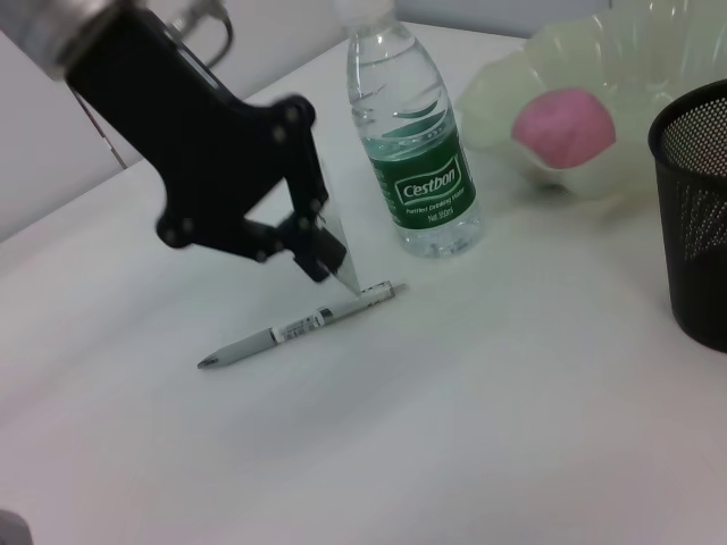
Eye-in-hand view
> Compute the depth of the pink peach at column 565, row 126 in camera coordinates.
about 442 mm
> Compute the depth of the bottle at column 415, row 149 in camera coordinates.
about 413 mm
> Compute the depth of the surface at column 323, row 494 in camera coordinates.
about 351 mm
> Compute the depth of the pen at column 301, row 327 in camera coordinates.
about 453 mm
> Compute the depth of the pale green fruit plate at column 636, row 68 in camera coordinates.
about 537 mm
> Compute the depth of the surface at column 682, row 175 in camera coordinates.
about 282 mm
